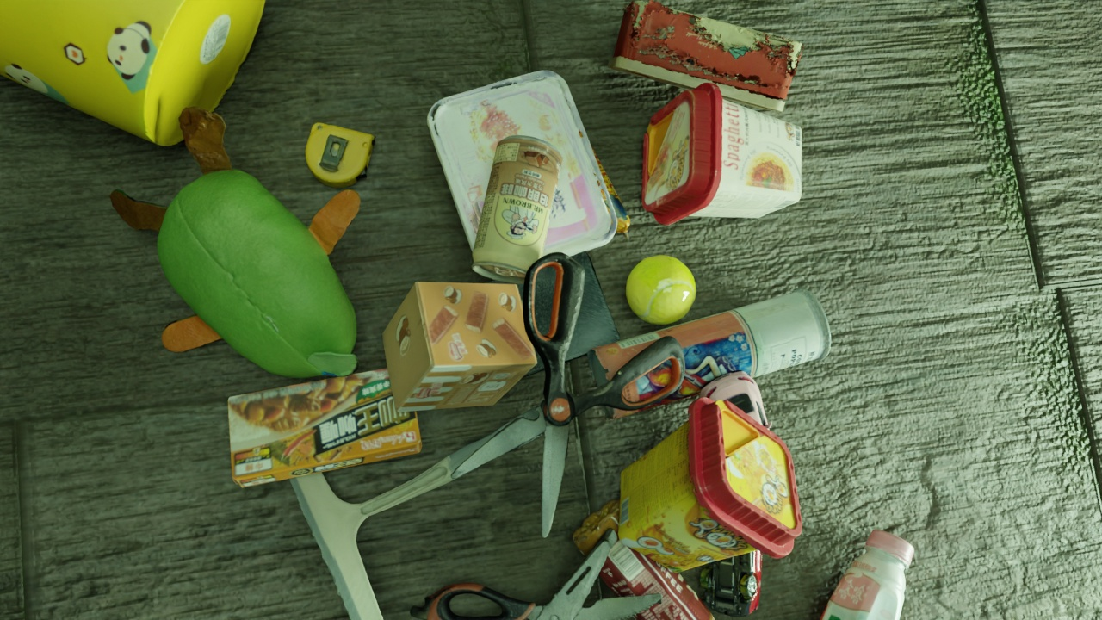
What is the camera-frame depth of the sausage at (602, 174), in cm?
77.0
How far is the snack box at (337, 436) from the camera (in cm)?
67.5
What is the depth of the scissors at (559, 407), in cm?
63.7
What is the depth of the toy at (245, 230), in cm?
67.1
